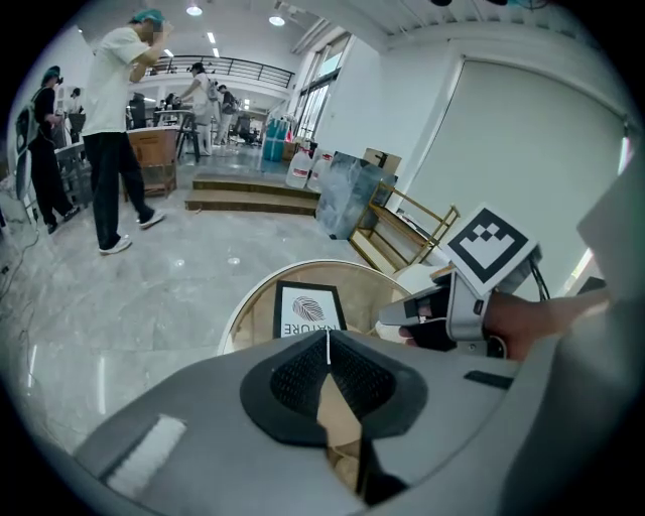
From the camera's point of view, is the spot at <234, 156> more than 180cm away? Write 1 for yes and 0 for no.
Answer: 1
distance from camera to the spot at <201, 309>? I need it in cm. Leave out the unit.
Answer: 61.0
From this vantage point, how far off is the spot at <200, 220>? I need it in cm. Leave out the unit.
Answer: 111.0
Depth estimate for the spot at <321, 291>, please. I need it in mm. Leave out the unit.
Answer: 369
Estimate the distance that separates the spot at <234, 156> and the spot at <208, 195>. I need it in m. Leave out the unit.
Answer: 1.673
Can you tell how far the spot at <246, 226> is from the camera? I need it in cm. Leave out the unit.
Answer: 126.0
